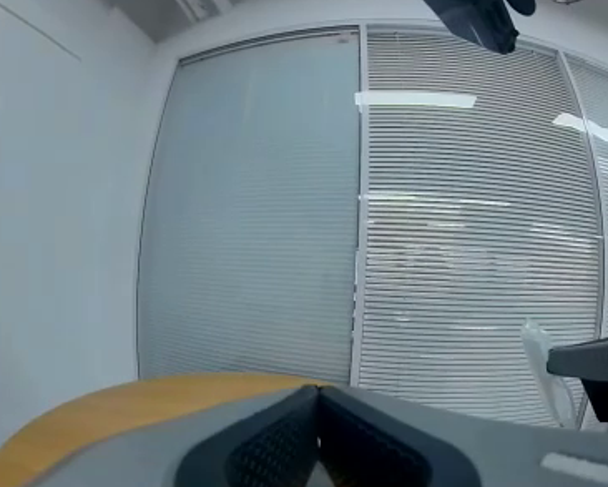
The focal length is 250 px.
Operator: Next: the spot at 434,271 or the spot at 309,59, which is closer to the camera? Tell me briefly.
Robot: The spot at 434,271 is nearer the lens.
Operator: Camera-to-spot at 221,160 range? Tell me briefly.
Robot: Approximately 116cm.
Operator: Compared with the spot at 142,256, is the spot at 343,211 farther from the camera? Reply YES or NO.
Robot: NO.
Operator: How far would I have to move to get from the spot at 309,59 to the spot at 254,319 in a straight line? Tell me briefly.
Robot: Straight line: 129cm.
